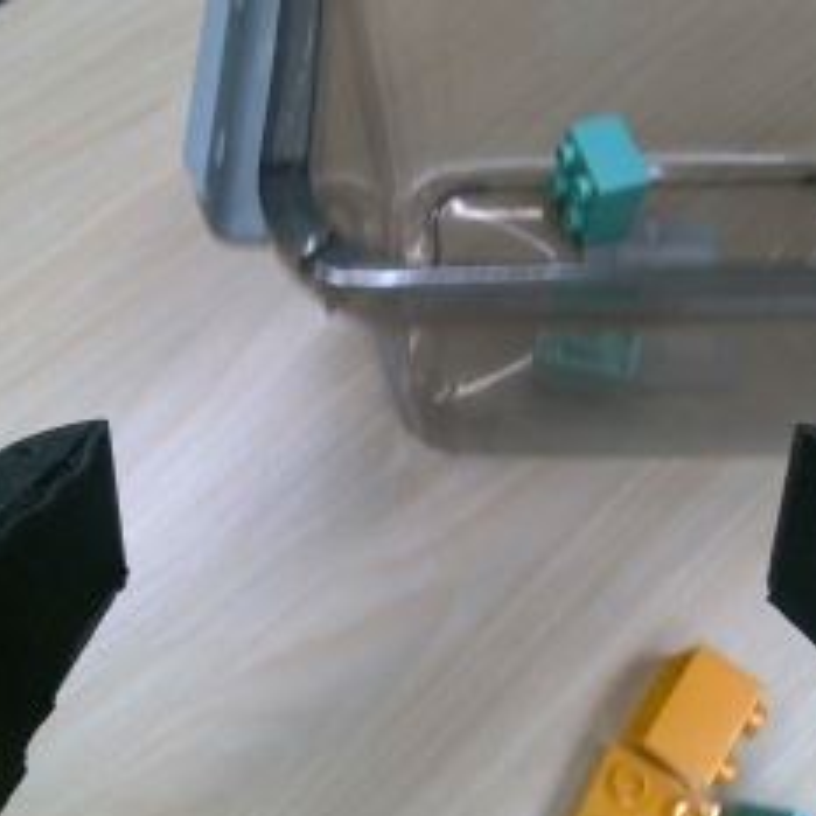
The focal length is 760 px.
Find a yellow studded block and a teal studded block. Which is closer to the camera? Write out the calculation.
Yellow studded block: pixel (702, 709), depth ≈ 19.9 cm
Teal studded block: pixel (604, 176), depth ≈ 26.4 cm
Depths: 19.9 < 26.4
Answer: yellow studded block
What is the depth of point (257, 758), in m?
0.232
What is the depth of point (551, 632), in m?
0.239
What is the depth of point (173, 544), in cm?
26.1
